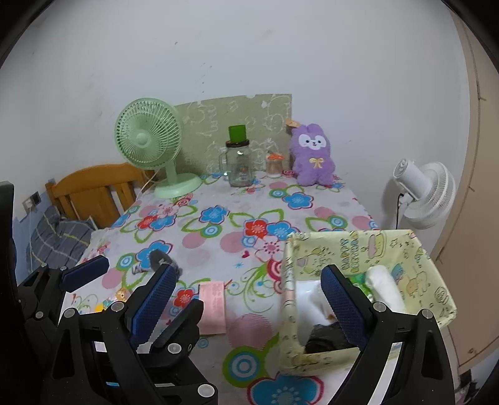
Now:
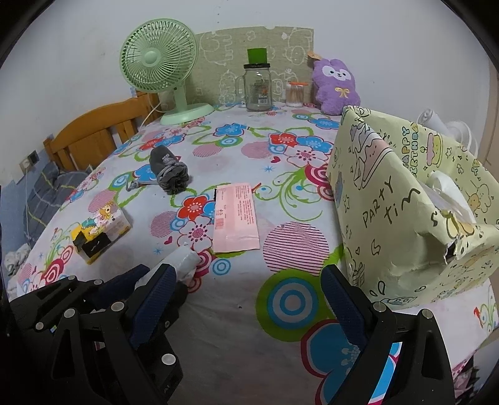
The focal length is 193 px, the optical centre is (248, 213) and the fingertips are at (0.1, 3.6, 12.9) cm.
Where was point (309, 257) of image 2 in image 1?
[257, 339]
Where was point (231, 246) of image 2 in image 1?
[208, 331]
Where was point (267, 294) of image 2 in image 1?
[229, 360]
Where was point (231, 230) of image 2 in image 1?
[208, 320]
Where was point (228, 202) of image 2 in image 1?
[207, 299]
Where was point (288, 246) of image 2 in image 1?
[244, 331]
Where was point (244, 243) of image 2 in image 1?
[216, 329]
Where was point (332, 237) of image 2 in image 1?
[277, 325]
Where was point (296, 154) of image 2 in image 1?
[263, 247]
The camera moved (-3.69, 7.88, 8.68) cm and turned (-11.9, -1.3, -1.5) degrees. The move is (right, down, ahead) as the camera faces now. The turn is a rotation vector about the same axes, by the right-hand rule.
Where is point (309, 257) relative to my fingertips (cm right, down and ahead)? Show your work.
In image 1: (257, 339)
Lens distortion: significant, but it mostly cancels in the depth
Without the rotation = (257, 339) rotated by (11.9, 1.3, 1.5) degrees = (258, 288)
Disparity in x = 258 - 309 = -51 px
Pixels from centre = 258 - 248 = 10 px
Depth = (focal length * move right - pixels from centre * move ahead) / disparity = (193 * (-3.69) - 10 * 8.68) / (-51) = (-712.17 - 86.8) / (-51) = -798.97 / (-51) = 15.7 cm
Right of the camera: about 5.3 cm
Down from the camera: about 3.8 cm
Offset = (right, down, depth) - fingertips = (5.3, 3.8, 15.7) - (0.1, 3.6, 12.9) = (5.2, 0.2, 2.8) cm
Between the fingers? no
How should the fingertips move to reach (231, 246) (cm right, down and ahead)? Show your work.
In image 1: (208, 331)
Lens distortion: too large to triangulate
Estimated depth: about 15.9 cm
Right of the camera = (x - centre x) * depth / focal length = (231 - 248) * 15.9 / 193 = -1.4 cm
Down from the camera = (y - centre y) * depth / focal length = (246 - 213) * 15.9 / 193 = 2.7 cm
Offset = (right, down, depth) - fingertips = (-1.4, 2.7, 15.9) - (0.1, 3.6, 12.9) = (-1.5, -0.9, 3.0) cm
Between the fingers? no
